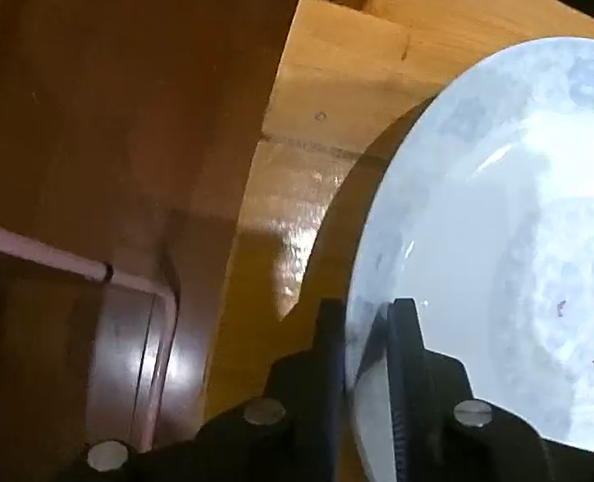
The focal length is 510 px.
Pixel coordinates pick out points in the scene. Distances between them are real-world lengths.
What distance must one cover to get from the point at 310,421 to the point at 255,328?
5.9cm

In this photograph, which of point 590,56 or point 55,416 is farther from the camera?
point 55,416

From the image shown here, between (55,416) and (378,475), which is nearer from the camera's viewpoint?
(378,475)

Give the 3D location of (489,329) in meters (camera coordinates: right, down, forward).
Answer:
(0.056, 0.027, 0.139)

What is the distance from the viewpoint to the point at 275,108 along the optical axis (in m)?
0.146

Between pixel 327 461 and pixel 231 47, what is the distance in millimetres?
866

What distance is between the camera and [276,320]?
0.139 m

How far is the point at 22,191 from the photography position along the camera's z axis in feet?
2.498

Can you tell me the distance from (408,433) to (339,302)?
0.043 metres

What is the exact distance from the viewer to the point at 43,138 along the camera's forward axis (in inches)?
30.56

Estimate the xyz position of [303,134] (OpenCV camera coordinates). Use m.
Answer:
(0.002, -0.031, 0.147)

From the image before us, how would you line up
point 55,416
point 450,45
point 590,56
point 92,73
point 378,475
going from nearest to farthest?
point 378,475, point 590,56, point 450,45, point 55,416, point 92,73

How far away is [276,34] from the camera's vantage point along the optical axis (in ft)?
2.823

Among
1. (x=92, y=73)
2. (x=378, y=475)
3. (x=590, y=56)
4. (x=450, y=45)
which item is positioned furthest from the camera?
(x=92, y=73)

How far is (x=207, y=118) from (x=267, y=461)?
79.9 cm

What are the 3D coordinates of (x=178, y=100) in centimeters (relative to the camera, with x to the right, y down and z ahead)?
(-20.6, -23.4, 82.0)

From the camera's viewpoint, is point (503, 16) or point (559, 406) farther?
point (503, 16)

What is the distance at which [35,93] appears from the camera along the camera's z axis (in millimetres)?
781

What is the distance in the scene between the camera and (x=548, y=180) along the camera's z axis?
0.146 meters

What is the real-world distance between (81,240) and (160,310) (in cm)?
17.1

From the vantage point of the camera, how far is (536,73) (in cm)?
13.4

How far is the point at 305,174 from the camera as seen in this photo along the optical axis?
0.145 metres

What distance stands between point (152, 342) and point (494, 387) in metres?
0.708
